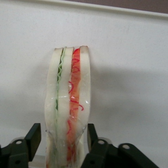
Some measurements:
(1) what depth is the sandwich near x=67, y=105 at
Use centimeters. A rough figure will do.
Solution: ~14 cm
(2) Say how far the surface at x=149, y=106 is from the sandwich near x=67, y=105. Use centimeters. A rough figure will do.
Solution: ~14 cm
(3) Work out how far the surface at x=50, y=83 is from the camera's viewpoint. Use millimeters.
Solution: ~145 mm
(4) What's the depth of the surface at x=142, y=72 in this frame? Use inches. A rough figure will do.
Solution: ~8 in
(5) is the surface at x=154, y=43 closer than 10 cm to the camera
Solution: No
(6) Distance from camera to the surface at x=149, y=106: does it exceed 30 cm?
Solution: No
